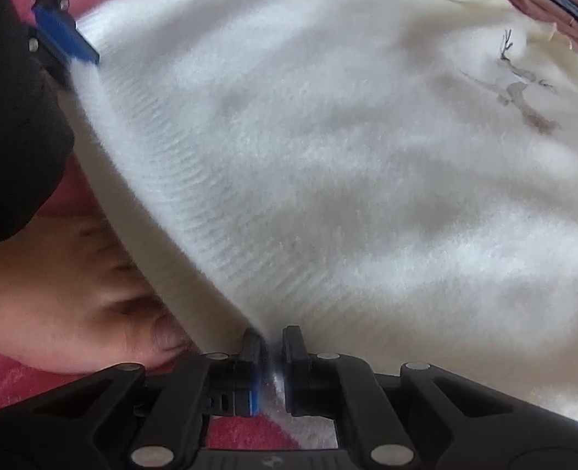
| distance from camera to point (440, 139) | 26.1 centimeters |
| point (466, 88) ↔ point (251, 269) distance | 24.9 centimeters |
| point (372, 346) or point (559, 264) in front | point (372, 346) |
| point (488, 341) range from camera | 18.4 centimeters |
